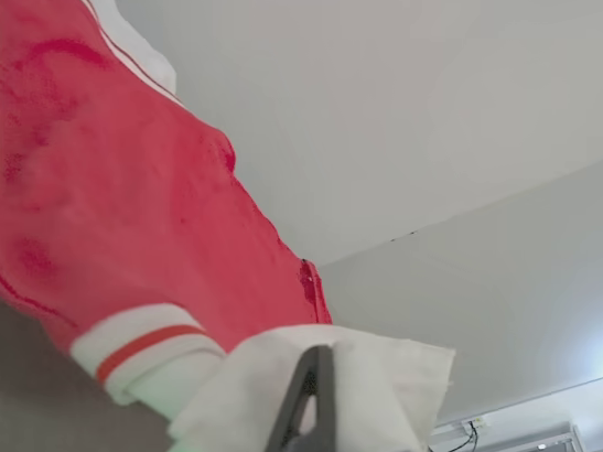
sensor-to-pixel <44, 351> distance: 21 cm.
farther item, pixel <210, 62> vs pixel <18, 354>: Pixel <210, 62>.
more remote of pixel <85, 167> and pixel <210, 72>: Pixel <210, 72>.
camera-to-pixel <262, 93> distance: 68 cm.
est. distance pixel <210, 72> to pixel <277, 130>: 11 cm.
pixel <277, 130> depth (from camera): 72 cm.
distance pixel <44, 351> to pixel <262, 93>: 51 cm.
